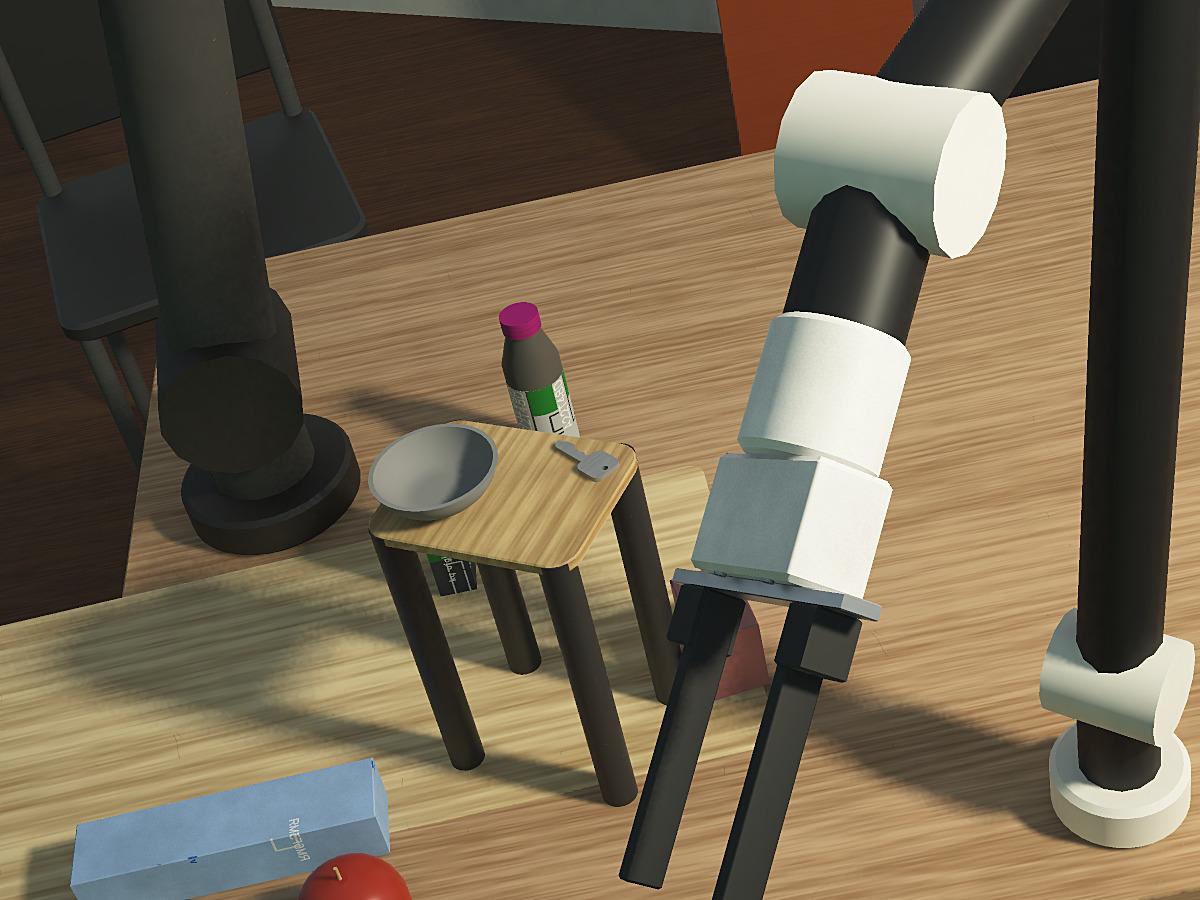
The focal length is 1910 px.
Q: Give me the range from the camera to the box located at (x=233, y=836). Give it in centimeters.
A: The camera is 122 centimeters from the box located at (x=233, y=836).
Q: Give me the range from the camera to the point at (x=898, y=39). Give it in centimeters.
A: The camera is 300 centimeters from the point at (x=898, y=39).
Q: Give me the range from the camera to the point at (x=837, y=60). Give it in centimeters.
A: The camera is 301 centimeters from the point at (x=837, y=60).
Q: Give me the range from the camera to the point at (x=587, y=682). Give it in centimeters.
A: The camera is 116 centimeters from the point at (x=587, y=682).
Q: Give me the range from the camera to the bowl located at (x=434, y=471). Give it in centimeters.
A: The camera is 118 centimeters from the bowl located at (x=434, y=471).
